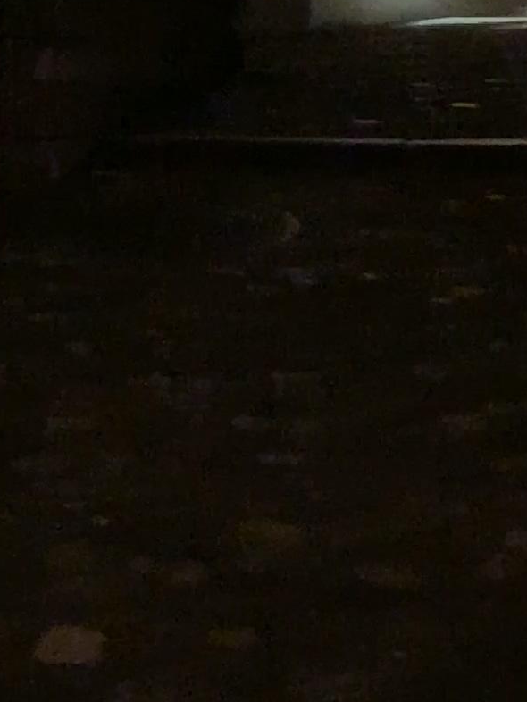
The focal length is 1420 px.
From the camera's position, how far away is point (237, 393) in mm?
2962

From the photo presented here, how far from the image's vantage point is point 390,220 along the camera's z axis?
422 centimetres

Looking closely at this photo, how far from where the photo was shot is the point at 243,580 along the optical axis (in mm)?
2277

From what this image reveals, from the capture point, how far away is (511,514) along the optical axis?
251 centimetres

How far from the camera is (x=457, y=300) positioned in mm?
3549

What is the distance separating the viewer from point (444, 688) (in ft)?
6.66

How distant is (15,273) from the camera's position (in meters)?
3.74

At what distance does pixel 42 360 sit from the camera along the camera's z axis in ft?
10.3

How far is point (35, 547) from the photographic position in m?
2.35
